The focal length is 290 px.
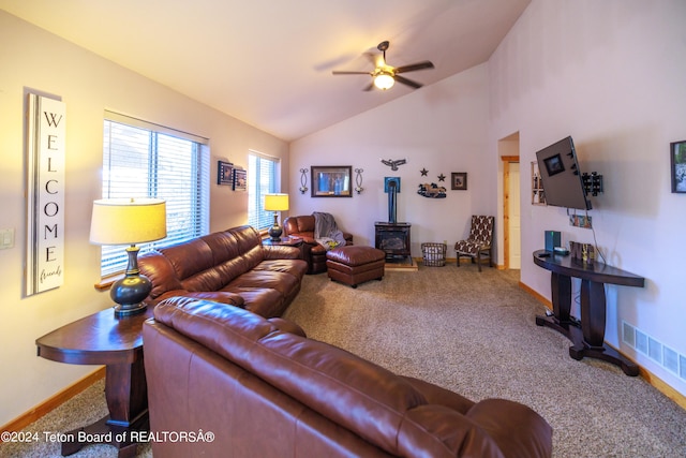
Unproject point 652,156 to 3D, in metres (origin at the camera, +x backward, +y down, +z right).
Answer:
(-2.21, -0.56, 2.38)

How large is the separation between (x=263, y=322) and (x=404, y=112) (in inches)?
243

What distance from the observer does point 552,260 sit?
282 centimetres

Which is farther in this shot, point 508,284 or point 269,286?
point 508,284

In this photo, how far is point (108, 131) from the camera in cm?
243

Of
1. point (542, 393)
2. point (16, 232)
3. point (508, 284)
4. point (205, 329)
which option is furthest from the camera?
point (508, 284)

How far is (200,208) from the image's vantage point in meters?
3.75

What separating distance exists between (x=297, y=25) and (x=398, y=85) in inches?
128

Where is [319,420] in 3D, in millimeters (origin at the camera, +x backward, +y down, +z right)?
(-748, 501, -60)

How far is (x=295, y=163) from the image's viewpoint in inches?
262

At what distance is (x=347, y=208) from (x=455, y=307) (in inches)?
138

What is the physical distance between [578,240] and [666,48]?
1781 millimetres

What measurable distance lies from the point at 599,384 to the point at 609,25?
10.0ft

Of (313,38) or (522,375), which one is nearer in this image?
(522,375)

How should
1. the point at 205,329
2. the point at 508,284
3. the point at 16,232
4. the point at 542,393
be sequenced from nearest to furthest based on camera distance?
the point at 205,329
the point at 16,232
the point at 542,393
the point at 508,284

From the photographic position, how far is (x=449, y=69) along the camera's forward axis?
5.59 metres

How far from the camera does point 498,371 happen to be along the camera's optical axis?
2.30 m

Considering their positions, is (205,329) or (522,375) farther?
(522,375)

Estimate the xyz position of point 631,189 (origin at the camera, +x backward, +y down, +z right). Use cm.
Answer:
(-240, -33, 242)

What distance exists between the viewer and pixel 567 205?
2850 mm

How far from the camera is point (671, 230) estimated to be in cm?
207

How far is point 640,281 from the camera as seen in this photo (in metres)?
2.23

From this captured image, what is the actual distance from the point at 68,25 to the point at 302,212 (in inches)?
197
